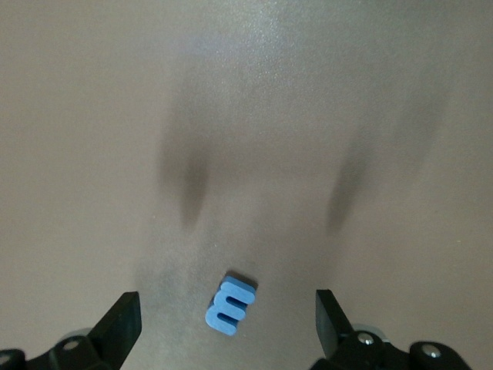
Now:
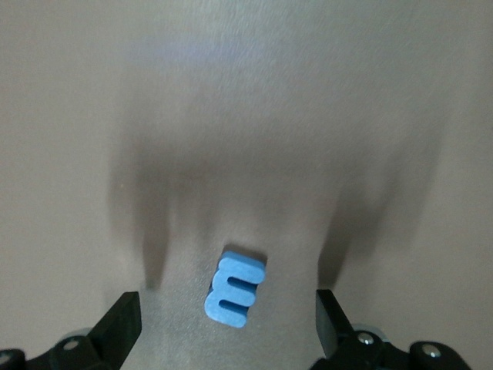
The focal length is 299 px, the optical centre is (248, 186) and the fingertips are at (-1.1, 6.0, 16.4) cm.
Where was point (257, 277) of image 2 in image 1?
[249, 299]
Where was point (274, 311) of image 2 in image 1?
[258, 325]
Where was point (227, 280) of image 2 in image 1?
[226, 298]
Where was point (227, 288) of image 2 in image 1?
[225, 305]
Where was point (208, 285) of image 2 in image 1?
[210, 299]
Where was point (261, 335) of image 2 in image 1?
[245, 343]
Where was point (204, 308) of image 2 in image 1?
[204, 317]
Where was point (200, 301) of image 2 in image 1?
[202, 311]
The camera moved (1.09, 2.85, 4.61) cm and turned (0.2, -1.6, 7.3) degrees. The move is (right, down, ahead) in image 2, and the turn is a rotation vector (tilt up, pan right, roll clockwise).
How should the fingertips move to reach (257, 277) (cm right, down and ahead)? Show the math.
Match in image 1: (249, 299)
Lens distortion: small
Without the rotation = (249, 299) rotated by (-0.2, 1.6, -7.3) degrees = (272, 299)
Disparity in y = 299 − 277 = 22 px
Pixels from centre = 299 − 186 = 113 px
Depth = (focal length × move down − pixels from centre × move ahead) ÷ disparity = (299 × 2.85 − 113 × 4.61) ÷ 22 = (852.15 − 520.93) ÷ 22 = 331.22 ÷ 22 = 15.1 cm
Right of the camera = (x − centre x) × depth ÷ focal length = (257 − 248) × 15.1 ÷ 299 = 0.5 cm
Down from the camera = (y − centre y) × depth ÷ focal length = (277 − 186) × 15.1 ÷ 299 = 4.6 cm
From the fingertips = (right, down, depth) − fingertips = (0.5, 4.6, 15.1) − (-1.1, 6.0, 16.4) = (1.6, -1.4, -1.3) cm
Between the fingers? maybe
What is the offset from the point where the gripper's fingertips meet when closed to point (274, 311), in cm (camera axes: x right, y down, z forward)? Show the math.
Match in image 1: (258, 325)
Lens distortion: small
Without the rotation = (258, 325) rotated by (-0.2, 1.6, -7.3) degrees = (284, 324)
Disparity in y = 324 − 311 = 13 px
Pixels from centre = 324 − 186 = 138 px
Depth = (focal length × move down − pixels from centre × move ahead) ÷ disparity = (299 × 2.85 − 138 × 4.61) ÷ 13 = (852.15 − 636.18) ÷ 13 = 215.97 ÷ 13 = 16.6 cm
Right of the camera = (x − centre x) × depth ÷ focal length = (274 − 248) × 16.6 ÷ 299 = 1.4 cm
Down from the camera = (y − centre y) × depth ÷ focal length = (311 − 186) × 16.6 ÷ 299 = 6.9 cm
From the fingertips = (right, down, depth) − fingertips = (1.4, 6.9, 16.6) − (-1.1, 6.0, 16.4) = (2.5, 0.9, 0.2) cm
Between the fingers? maybe
